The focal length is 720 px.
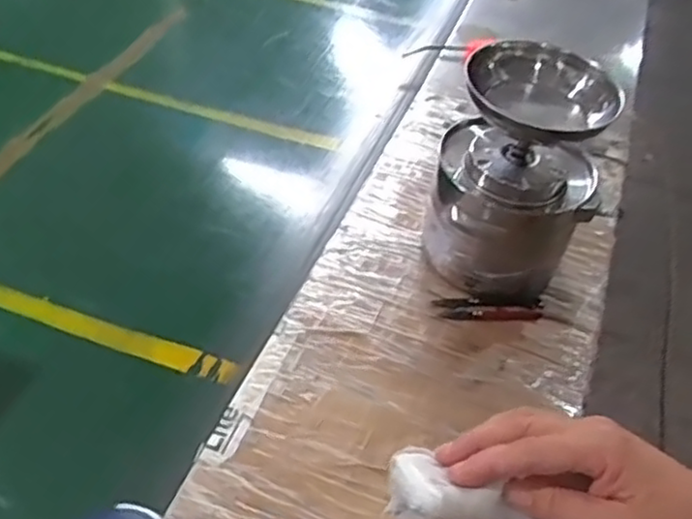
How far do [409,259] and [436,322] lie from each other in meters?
0.08

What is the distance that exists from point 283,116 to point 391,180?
1.285 feet

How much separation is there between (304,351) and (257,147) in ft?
1.33

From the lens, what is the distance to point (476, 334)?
25.75 inches

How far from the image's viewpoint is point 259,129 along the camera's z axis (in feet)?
3.02

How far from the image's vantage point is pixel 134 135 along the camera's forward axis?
2.865 ft

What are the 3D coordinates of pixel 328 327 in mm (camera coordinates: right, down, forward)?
(-15, 61, 641)

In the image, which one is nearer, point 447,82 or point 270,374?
point 270,374

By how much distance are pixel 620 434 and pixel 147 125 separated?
70.8cm

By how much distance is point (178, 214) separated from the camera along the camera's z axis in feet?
2.68

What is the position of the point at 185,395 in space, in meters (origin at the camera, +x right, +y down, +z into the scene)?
(-0.137, 0.116, 0.618)

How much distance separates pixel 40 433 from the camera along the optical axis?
1.910 ft

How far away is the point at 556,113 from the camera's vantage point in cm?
63.3

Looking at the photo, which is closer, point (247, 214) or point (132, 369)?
point (132, 369)

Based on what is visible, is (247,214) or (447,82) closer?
(247,214)

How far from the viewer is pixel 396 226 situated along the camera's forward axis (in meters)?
0.76

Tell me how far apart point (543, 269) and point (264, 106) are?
24.17 inches

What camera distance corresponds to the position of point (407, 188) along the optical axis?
0.81 meters

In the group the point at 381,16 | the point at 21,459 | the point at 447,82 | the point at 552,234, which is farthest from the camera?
the point at 381,16

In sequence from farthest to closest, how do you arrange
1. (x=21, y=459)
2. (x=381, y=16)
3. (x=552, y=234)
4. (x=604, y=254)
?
(x=381, y=16) > (x=604, y=254) > (x=552, y=234) > (x=21, y=459)

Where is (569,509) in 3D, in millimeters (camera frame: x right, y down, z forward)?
(113, 126, 364)

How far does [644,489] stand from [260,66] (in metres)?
1.03

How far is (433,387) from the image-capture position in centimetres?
61.0
